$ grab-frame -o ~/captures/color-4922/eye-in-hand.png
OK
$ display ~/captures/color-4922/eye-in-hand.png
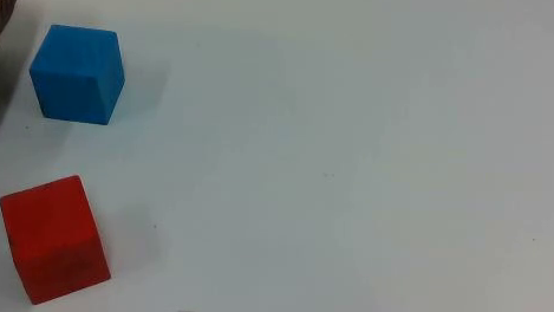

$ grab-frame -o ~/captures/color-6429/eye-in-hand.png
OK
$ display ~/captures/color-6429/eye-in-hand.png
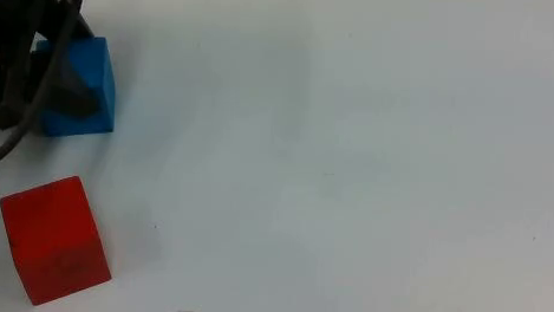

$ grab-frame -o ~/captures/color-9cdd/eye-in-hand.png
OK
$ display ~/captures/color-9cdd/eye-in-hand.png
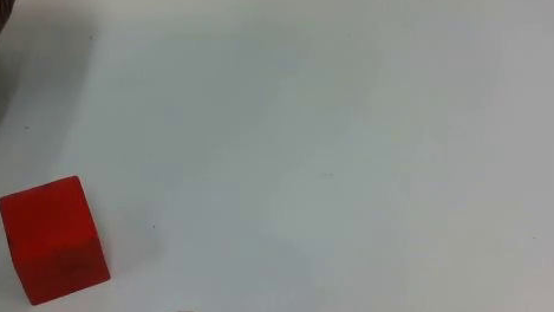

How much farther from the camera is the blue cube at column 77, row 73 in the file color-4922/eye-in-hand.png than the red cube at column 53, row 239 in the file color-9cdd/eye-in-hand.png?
88 millimetres
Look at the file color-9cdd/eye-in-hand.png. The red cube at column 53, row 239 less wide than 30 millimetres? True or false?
false
